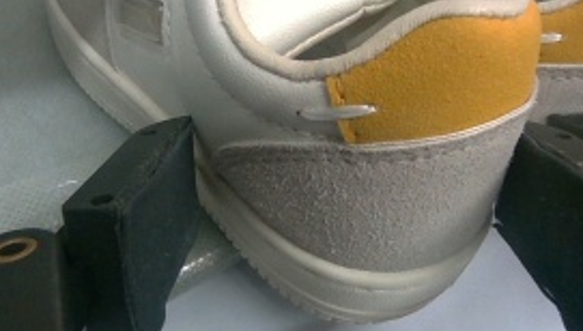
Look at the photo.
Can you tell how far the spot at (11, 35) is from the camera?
14.4 centimeters
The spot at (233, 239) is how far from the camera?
9.9 centimeters
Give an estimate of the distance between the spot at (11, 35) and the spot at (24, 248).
10.5 centimeters
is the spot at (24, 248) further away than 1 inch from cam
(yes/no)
yes
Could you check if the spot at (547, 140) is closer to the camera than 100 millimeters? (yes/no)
yes
